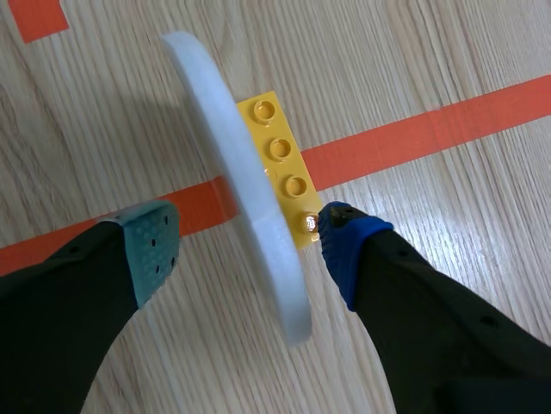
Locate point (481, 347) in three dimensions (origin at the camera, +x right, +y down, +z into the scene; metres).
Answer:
(0.037, 0.026, 0.062)

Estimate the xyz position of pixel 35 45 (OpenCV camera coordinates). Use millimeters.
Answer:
(-109, -71, 148)

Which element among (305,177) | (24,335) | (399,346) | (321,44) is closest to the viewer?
(24,335)

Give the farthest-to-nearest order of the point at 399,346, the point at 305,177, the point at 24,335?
1. the point at 305,177
2. the point at 399,346
3. the point at 24,335

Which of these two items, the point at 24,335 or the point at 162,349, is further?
the point at 162,349

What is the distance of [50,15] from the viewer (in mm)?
149

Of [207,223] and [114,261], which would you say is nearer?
[114,261]

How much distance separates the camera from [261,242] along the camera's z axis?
8.7 centimetres

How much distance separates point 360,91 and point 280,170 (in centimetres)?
6.2

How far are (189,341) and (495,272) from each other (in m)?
0.153

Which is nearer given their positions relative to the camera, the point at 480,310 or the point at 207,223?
the point at 480,310

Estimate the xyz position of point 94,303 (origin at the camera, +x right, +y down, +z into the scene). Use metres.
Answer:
(-0.051, 0.027, 0.091)

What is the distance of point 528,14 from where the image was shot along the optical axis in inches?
6.86

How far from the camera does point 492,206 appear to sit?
0.555ft

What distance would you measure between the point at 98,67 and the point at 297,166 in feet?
0.333

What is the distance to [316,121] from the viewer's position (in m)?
0.161

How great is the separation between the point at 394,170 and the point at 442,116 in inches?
1.48

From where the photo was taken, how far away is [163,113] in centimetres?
15.3

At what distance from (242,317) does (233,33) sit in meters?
0.133

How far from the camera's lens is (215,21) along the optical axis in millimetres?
157

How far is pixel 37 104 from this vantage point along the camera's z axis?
148mm

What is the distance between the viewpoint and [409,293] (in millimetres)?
84

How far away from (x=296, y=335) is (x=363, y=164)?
0.093m
